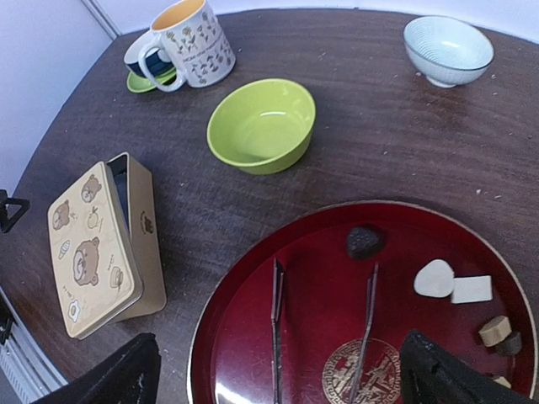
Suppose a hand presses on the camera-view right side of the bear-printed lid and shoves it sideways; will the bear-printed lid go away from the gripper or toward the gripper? away from the gripper
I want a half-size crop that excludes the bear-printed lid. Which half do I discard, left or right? left
